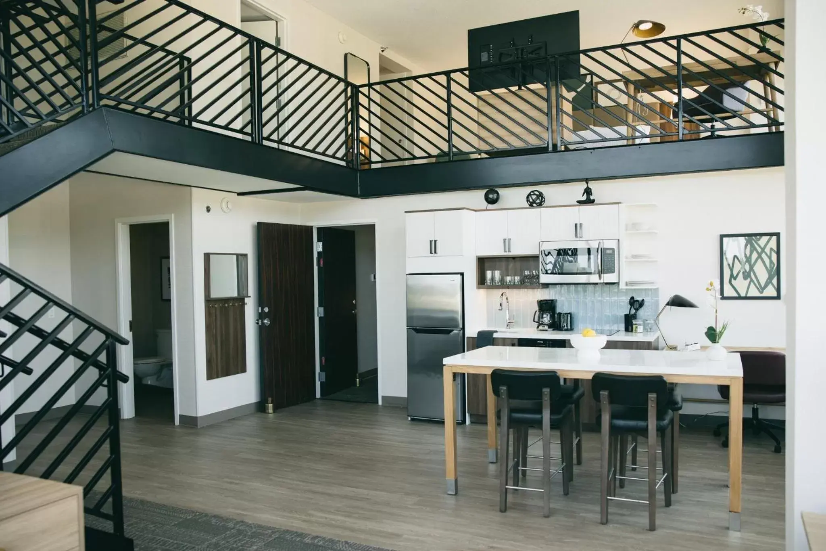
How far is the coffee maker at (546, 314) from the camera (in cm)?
694.1
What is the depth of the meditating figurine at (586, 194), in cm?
663.3
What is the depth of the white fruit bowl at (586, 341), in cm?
467.2
